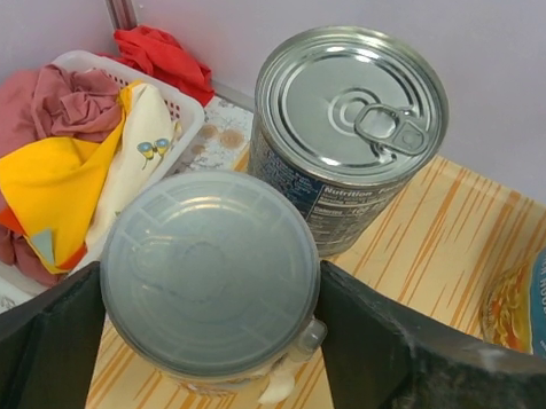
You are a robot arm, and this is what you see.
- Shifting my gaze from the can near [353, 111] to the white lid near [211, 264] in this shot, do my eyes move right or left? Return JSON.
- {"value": "left"}
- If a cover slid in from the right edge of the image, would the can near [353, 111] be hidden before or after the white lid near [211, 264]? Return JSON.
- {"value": "before"}
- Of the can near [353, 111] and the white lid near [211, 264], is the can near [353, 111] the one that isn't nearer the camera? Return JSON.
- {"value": "yes"}
